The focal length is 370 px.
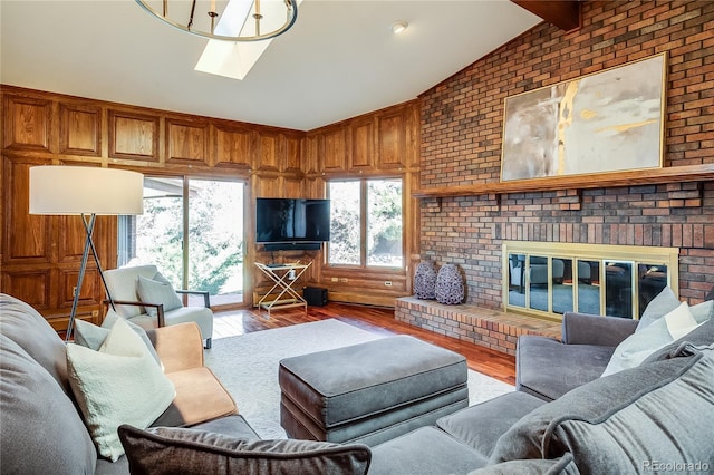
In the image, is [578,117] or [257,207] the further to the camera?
[257,207]

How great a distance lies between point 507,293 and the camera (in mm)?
4082

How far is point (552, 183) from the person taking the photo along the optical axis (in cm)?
346

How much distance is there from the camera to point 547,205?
3746 mm

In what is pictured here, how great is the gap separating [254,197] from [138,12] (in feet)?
9.45

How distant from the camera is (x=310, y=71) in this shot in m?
4.30

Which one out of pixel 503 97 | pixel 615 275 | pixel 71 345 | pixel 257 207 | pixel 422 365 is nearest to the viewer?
pixel 71 345

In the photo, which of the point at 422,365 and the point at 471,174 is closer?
the point at 422,365

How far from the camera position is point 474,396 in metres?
2.66

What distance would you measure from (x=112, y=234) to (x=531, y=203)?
4915 mm

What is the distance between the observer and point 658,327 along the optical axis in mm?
1662

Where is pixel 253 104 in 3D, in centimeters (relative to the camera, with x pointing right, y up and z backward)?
(-138, 178, -496)

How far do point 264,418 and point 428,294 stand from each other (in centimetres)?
278

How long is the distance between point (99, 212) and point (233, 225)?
3407 millimetres

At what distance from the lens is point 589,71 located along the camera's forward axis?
3451mm

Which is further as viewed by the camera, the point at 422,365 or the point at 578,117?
the point at 578,117

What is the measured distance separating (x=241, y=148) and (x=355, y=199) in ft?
6.13

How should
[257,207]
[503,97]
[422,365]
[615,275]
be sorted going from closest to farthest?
1. [422,365]
2. [615,275]
3. [503,97]
4. [257,207]

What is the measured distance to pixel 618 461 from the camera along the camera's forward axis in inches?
23.2

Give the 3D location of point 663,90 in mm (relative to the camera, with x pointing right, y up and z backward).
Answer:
(2455, 1176, -2971)

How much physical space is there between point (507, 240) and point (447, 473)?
332cm

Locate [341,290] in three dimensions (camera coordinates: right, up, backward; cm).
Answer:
(-24, -84, -589)

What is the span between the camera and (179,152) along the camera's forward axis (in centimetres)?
504
